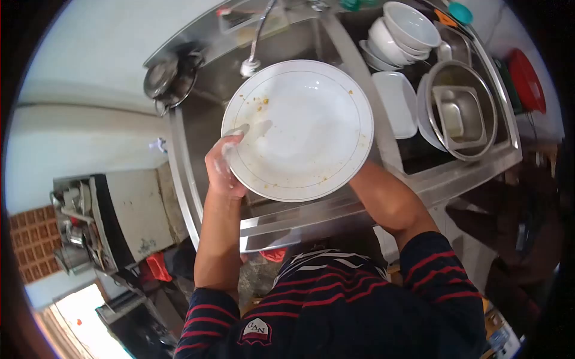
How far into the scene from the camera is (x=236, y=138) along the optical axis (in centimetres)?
24.8

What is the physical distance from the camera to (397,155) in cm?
36.3

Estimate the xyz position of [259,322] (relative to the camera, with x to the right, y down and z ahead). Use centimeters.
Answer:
(-4.1, 19.7, 20.4)

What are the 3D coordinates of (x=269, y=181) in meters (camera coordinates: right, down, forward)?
(-0.027, -0.004, 0.257)

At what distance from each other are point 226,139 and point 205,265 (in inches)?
9.06

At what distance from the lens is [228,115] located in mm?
269

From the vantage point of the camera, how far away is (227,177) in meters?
0.259

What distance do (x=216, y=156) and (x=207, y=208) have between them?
0.307 ft

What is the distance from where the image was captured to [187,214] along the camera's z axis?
490mm

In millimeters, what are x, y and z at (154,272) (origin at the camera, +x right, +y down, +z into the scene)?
(-1447, 960, 1428)

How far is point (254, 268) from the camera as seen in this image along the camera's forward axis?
154.8 cm

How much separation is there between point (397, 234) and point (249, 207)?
58.9cm

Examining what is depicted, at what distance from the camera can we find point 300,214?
0.438 m

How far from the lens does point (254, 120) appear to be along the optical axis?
11.21 inches

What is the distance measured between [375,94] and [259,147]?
0.302 meters

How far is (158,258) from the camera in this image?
1498 millimetres

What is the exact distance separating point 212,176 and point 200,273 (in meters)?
0.201
